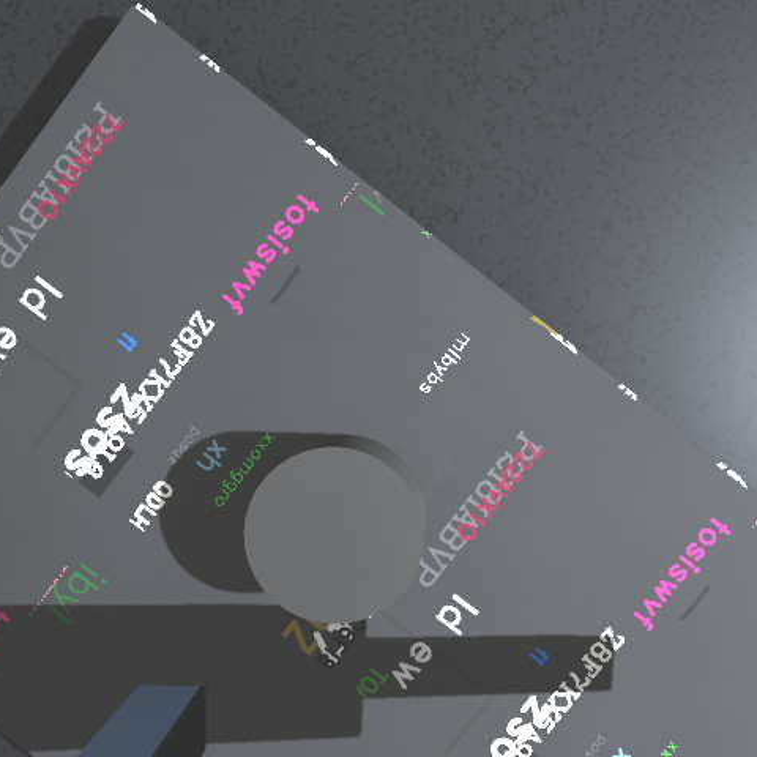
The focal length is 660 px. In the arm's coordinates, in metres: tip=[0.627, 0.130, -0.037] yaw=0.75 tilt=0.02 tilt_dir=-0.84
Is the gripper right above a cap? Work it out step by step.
Cap: at (336, 530)
Where the gripper would land: (480, 651)
Error right in the image: about -0.026 m
Error up in the image: about 0.027 m
Image right, in the arm's axes = (cos(yaw), sin(yaw)) = (cos(0.75), sin(0.75)) = (0.732, 0.682)
Image up, in the arm's axes = (-sin(yaw), cos(yaw)) = (-0.682, 0.732)
Move = error right * image right + error up * image up = -0.026 * (0.732, 0.682) + 0.027 * (-0.682, 0.732) = (-0.037, 0.002) m
Goal = tip + move = (0.627, 0.130) + (-0.037, 0.002) = (0.590, 0.132) m
Length of the move = sqrt((-0.037)^2 + 0.002^2) = 0.037 m
Lined up (within 0.02 m)? 0.037 >= 0.02, so no
